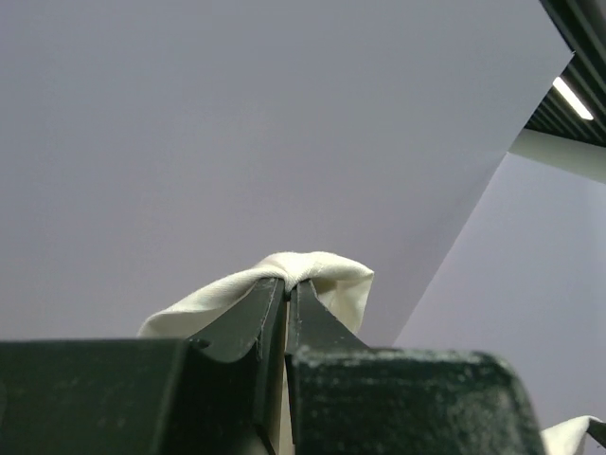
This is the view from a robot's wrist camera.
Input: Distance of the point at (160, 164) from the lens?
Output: 57.1 centimetres
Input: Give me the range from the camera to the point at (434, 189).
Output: 89.6 centimetres
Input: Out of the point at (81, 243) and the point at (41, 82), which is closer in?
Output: The point at (41, 82)
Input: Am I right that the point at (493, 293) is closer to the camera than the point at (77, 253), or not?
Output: Nope
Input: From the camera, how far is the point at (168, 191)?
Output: 59.5 centimetres
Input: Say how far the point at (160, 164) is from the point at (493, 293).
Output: 83.4 centimetres
